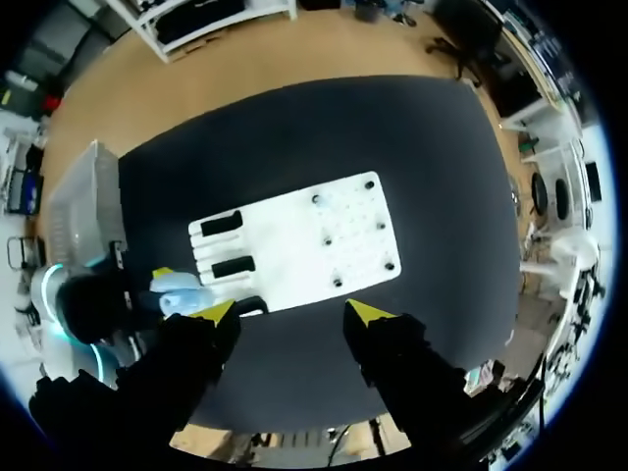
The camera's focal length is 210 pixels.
closest to cam between the case at pixel (181, 293) and the spot at pixel (203, 274)?
A) the case at pixel (181, 293)
B) the spot at pixel (203, 274)
Answer: A
Checking: how far is the board at pixel (294, 241) from my camera right now?
A) 5.9 in
B) 3.0 in
C) 1.6 in
D) 11.3 in
Answer: D
Give the depth of the spot at pixel (283, 67) relative to the camera.
A) 41.0 in
B) 64.8 in
C) 25.9 in
Answer: A
Camera-to-spot at pixel (171, 172) range?
A) 5.6 in
B) 11.8 in
C) 2.7 in
Answer: B
